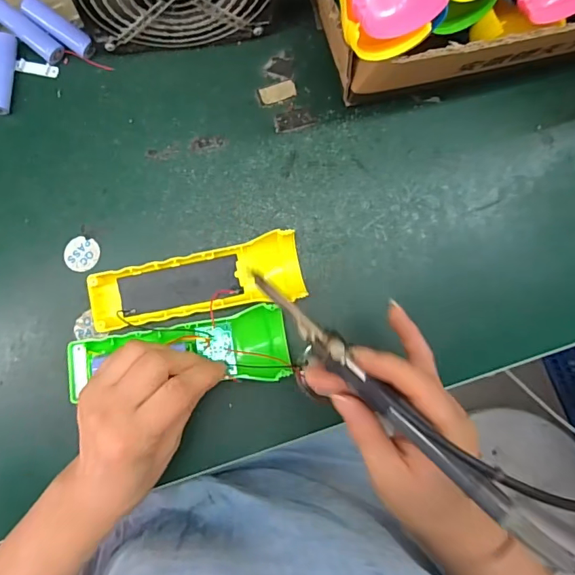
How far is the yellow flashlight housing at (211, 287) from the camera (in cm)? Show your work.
Endpoints: (89, 304), (300, 262)
True size ≈ 16.0 cm
Size in pixels = √((300 - 89)² + (304 - 262)²) = 215 px
Focal length ≈ 450 px
Distance = focal length × true size / size in pixels = 450 × 16.0 / 215 = 33.5 cm
